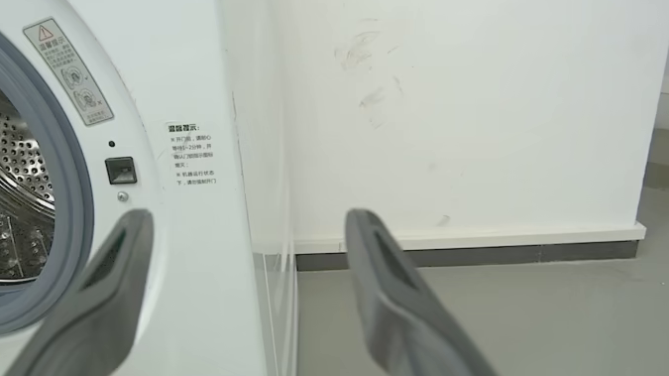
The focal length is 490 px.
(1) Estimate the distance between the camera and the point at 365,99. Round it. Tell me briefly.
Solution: Estimated at 96 cm.
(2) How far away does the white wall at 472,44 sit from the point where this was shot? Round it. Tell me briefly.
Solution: Somewhere near 93 cm.
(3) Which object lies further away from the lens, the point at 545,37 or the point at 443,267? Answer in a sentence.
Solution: The point at 443,267 is the farther one.
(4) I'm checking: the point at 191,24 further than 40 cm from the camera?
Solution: No
